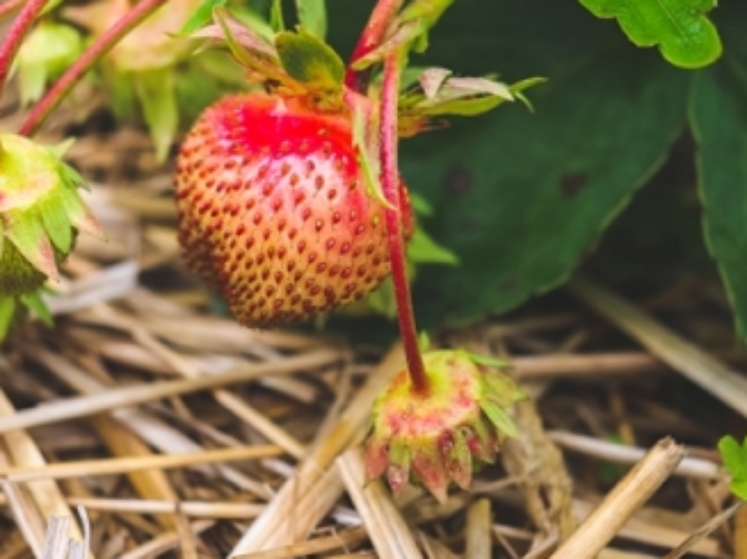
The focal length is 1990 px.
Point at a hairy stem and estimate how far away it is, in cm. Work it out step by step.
Location: (398, 222)
Edge pixels: (384, 62), (416, 391)
Apparent size = √((416 - 384)² + (391 - 62)²) = 331 px
Physical size ≈ 4.0 cm
Depth = focal length · physical size / apparent size = 1990 · 4.0 / 331 = 24.0 cm
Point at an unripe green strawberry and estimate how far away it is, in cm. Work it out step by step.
Location: (279, 211)
Edge pixels: (215, 103), (336, 306)
Apparent size = √((336 - 215)² + (306 - 103)²) = 236 px
Physical size ≈ 3.0 cm
Depth = focal length · physical size / apparent size = 1990 · 3.0 / 236 = 25.3 cm
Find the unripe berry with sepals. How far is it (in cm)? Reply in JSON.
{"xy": [5, 215], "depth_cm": 24.4}
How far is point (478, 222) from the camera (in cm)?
30.9
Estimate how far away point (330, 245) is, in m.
0.251
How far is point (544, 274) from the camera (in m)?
0.299
